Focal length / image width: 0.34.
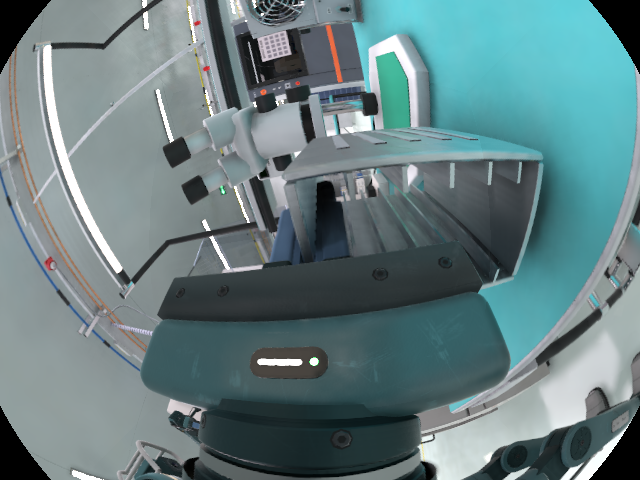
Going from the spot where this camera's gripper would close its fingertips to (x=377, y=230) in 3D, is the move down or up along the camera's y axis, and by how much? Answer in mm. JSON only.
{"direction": "down", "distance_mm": 24}

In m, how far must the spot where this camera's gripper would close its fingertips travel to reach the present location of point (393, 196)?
0.119

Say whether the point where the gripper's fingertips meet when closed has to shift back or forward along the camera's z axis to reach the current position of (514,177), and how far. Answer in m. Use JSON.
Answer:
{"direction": "back", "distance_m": 0.081}

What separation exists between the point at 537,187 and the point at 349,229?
0.455 ft

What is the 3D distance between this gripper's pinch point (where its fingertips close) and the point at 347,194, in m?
5.284

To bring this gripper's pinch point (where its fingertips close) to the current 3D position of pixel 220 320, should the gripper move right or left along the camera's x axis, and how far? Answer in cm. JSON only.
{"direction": "left", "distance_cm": 2.7}

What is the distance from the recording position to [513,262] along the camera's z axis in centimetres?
9.3

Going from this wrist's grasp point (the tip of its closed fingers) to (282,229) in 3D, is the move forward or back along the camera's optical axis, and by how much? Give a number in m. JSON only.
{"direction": "back", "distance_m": 0.042}

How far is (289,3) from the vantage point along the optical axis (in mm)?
277

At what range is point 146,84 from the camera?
6.483ft

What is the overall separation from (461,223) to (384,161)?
0.132m

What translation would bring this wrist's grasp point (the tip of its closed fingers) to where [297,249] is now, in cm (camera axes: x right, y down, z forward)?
(-0.6, 3.6, -5.4)

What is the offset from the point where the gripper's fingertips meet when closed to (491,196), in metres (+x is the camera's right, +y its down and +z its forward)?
(0.115, 0.003, -0.041)

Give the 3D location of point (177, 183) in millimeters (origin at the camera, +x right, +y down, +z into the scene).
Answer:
(-2364, -938, 2985)

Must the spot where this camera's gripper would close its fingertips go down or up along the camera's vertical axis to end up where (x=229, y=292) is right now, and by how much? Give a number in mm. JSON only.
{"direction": "down", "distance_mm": 48}

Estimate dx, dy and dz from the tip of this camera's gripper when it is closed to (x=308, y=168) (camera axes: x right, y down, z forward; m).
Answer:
(-0.001, 0.007, -0.077)

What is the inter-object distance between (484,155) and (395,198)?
16.2 centimetres

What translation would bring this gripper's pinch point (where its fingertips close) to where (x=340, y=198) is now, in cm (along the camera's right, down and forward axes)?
(9.8, -16.0, 83.5)

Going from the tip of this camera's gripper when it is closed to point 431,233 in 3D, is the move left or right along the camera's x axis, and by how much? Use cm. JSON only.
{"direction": "right", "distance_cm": 8.5}

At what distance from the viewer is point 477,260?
11.3 cm
